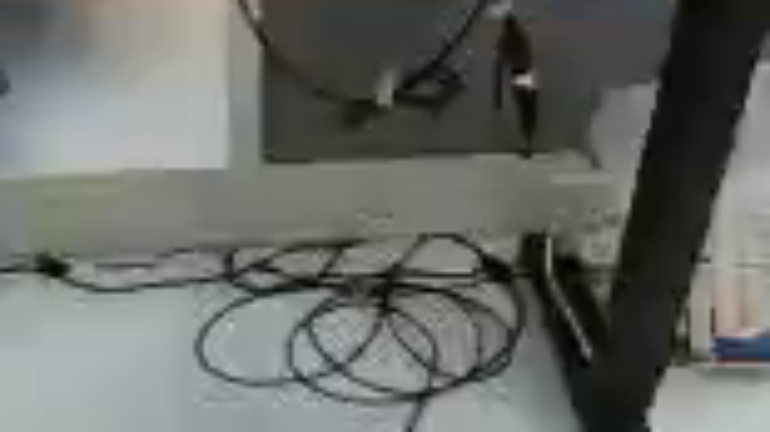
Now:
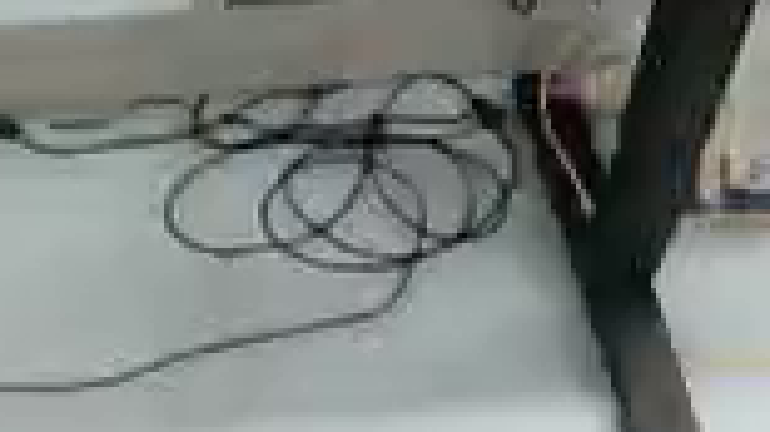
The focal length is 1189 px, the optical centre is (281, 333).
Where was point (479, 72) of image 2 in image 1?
[489, 232]
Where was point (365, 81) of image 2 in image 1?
[384, 238]
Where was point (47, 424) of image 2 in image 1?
out of view
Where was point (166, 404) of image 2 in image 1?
out of view
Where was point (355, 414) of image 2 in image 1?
out of view
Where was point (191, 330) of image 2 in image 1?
out of view
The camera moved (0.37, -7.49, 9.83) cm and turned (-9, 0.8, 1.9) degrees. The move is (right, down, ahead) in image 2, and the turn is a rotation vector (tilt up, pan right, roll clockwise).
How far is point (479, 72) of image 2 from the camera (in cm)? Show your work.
Same point in image 1: (489, 232)
Lens distortion: small
Corrected for the turn = (489, 232) rotated by (9, -0.8, -1.9) degrees = (471, 33)
Disparity in y = 33 - 72 = -39 px
Pixels from centre = 33 - 333 = -300 px
Depth = (focal length * move down - pixels from centre * move ahead) / disparity = (1189 * (-7.49) - (-300) * 9.83) / (-39) = (-8905.61 - (-2949)) / (-39) = -5956.61 / (-39) = 152.7 cm
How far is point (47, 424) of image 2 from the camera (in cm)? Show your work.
Same point in image 1: out of view, so can't triangulate
Depth ~ 119.4 cm
